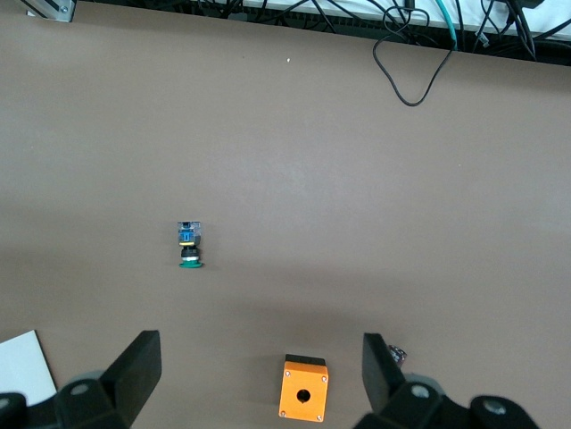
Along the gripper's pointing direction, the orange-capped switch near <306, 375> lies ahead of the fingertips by 363 mm.
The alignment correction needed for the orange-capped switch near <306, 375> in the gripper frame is 44 mm to the right and 241 mm down.
